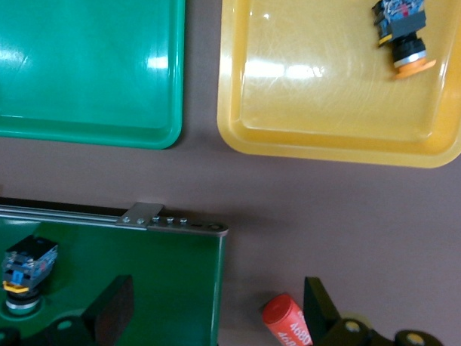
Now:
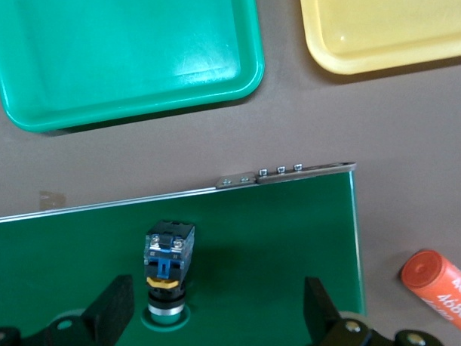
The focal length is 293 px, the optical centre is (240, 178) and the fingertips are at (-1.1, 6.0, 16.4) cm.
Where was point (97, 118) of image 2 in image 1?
[31, 135]
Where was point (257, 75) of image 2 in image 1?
[172, 136]
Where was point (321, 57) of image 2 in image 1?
[225, 135]
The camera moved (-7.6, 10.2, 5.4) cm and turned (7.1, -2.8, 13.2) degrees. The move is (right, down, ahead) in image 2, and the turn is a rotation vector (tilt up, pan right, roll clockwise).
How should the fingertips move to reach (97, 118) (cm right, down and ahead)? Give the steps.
Same point in image 1: (31, 135)
Lens distortion: small
With the camera's turn undone = (31, 135) rotated by (-7.1, 2.8, -13.2) degrees = (52, 218)
Parallax in y = 218 - 118 = 100 px
Pixels from centre = 218 - 178 = 40 px
Depth = (focal length · move down - pixels from centre · move ahead) / parallax = (293 · 10.2 - 40 · 5.4) / 100 = (2988.6 - 216) / 100 = 2772.6 / 100 = 27.7 cm
Right of the camera = (x - centre x) · depth / focal length = (97 - 240) · 27.7 / 293 = -13.5 cm
Down from the camera = (y - centre y) · depth / focal length = (118 - 178) · 27.7 / 293 = -5.7 cm
Offset = (right, down, depth) - fingertips = (-13.5, -5.7, 27.7) - (-1.1, 6.0, 16.4) = (-12.4, -11.7, 11.3) cm
Would closing now pinch that exact spot? no
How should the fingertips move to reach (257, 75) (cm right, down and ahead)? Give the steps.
Same point in image 1: (172, 136)
Lens distortion: small
With the camera's turn undone = (172, 136) rotated by (-7.1, 2.8, -13.2) degrees = (184, 187)
Parallax in y = 187 - 75 = 112 px
Pixels from centre = 187 - 178 = 9 px
Depth = (focal length · move down - pixels from centre · move ahead) / parallax = (293 · 10.2 - 9 · 5.4) / 112 = (2988.6 - 48.6) / 112 = 2940 / 112 = 26.2 cm
Right of the camera = (x - centre x) · depth / focal length = (257 - 240) · 26.2 / 293 = 1.5 cm
Down from the camera = (y - centre y) · depth / focal length = (75 - 178) · 26.2 / 293 = -9.2 cm
Offset = (right, down, depth) - fingertips = (1.5, -9.2, 26.2) - (-1.1, 6.0, 16.4) = (2.6, -15.2, 9.8) cm
Would closing now pinch that exact spot? no
